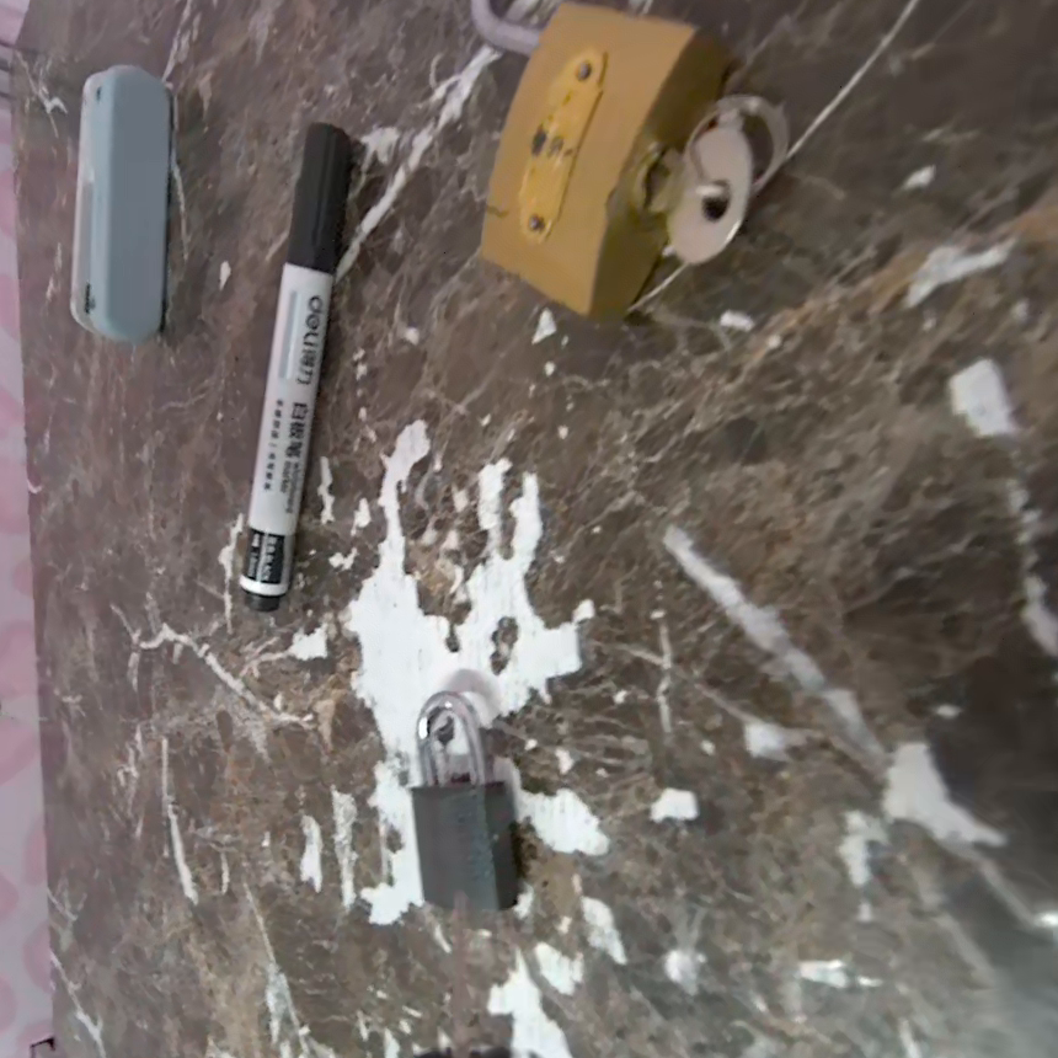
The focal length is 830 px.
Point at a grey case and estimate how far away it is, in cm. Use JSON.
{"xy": [122, 118], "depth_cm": 35.3}
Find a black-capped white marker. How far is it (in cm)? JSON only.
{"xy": [327, 159], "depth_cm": 24.5}
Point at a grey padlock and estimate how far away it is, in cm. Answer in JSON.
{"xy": [458, 811], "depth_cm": 20.4}
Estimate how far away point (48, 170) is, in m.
0.54
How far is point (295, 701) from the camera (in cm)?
29.3
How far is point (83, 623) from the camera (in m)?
0.51
